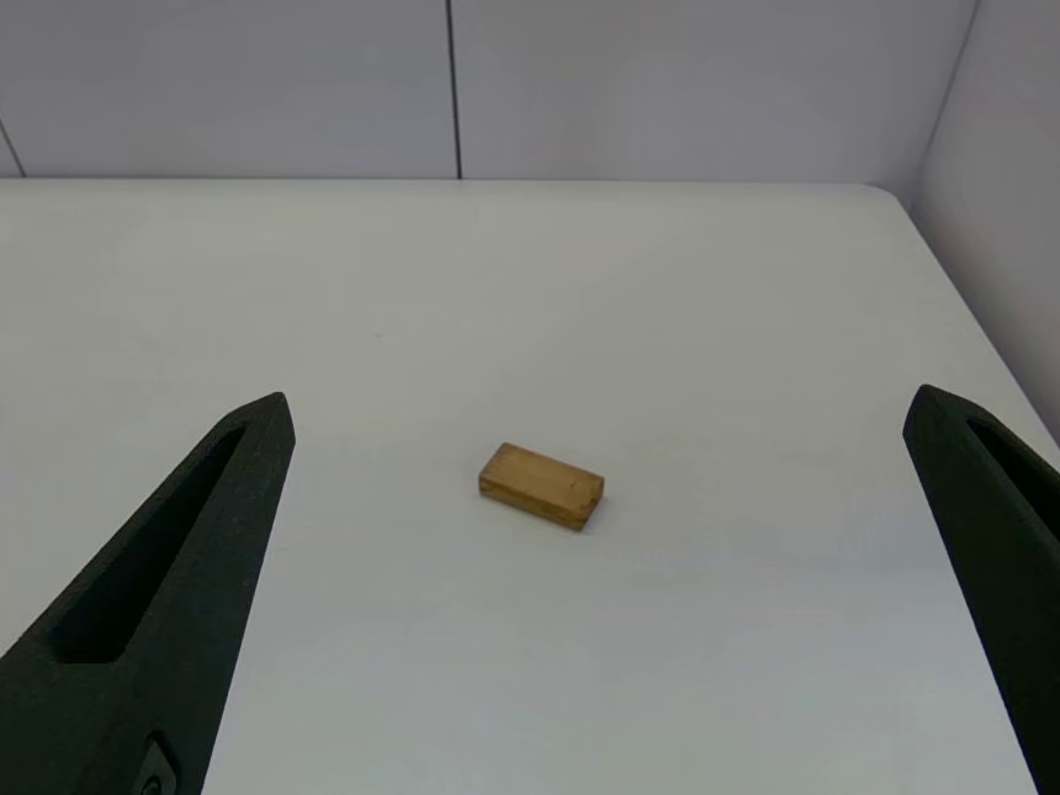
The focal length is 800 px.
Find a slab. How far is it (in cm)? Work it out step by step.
Pixel: (541, 486)
Opposite edges: (486, 464), (596, 507)
Size in pixels = √((596 - 486)² + (507 - 464)²) = 118 px
True size ≈ 6.7 cm
Depth = focal length × true size / size in pixels = 800 × 6.7 / 118 = 45.4 cm
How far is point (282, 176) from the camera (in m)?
0.766
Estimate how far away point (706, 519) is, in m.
0.436
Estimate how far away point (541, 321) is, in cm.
58.4
